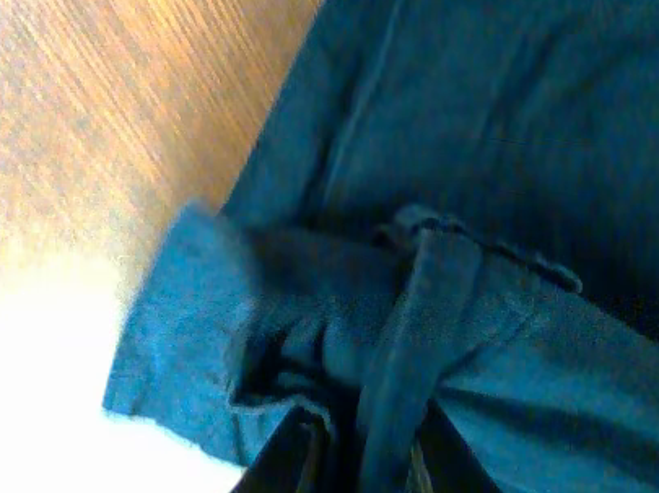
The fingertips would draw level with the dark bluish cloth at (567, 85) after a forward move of 4.4 inches.
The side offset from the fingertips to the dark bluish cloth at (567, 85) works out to 2.7 inches right.
